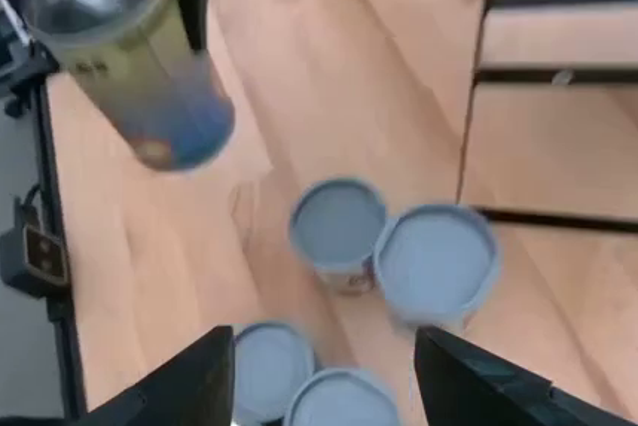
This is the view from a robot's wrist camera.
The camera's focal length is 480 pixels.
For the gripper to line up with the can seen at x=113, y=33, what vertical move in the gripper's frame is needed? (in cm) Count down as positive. -7.4
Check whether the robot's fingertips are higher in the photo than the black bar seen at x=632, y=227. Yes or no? No
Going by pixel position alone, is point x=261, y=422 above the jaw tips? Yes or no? No
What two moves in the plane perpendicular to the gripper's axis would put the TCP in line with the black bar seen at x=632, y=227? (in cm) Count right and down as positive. 21.7, 3.4
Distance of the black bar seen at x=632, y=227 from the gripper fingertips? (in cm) 30.3
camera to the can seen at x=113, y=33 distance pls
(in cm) 19.4
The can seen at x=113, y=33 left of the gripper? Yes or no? Yes
